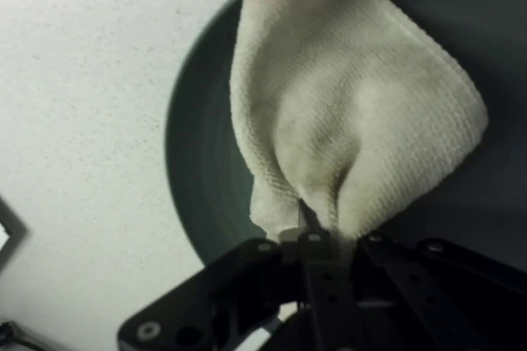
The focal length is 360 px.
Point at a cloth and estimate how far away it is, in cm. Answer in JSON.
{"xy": [359, 110], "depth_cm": 14.7}
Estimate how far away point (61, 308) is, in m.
0.563
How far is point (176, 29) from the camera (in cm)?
21.2
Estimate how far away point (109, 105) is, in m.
0.275
